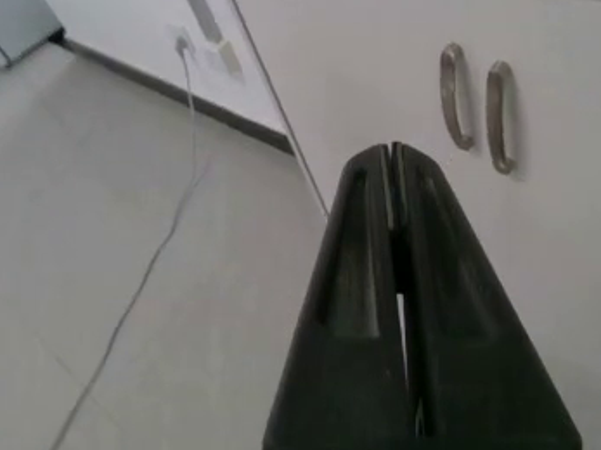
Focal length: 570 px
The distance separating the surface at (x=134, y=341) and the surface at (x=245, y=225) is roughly 36.0 centimetres.
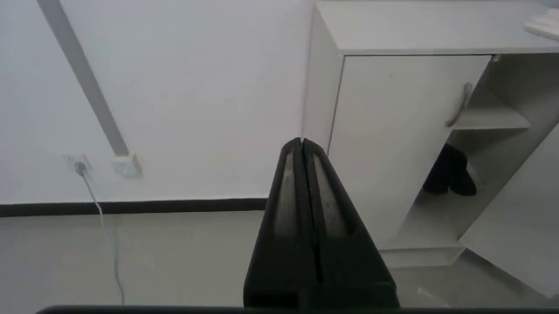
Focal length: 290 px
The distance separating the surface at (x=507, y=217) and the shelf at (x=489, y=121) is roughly 30.0 centimetres.
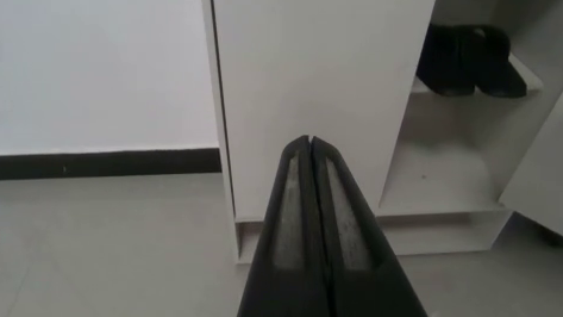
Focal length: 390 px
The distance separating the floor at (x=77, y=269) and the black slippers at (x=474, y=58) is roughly 81.4 centimetres.
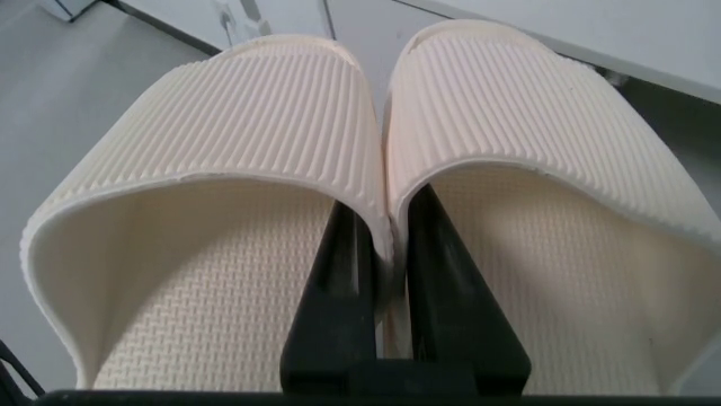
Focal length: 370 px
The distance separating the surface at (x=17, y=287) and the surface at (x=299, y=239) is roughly 142.7 centimetres.
